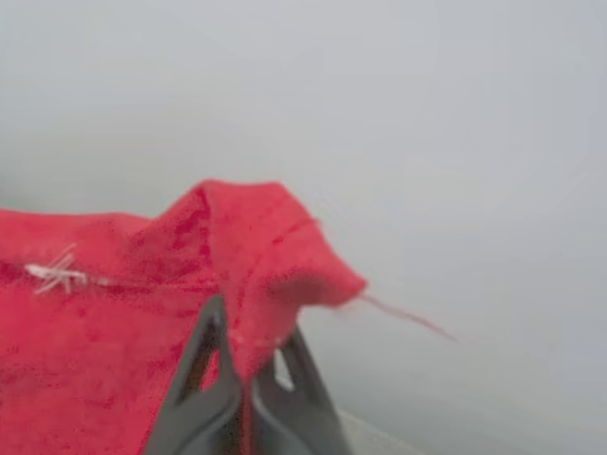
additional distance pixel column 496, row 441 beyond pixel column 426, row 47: 0.120 meters.
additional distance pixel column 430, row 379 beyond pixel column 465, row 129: 0.110 meters.
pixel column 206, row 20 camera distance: 0.527 meters.
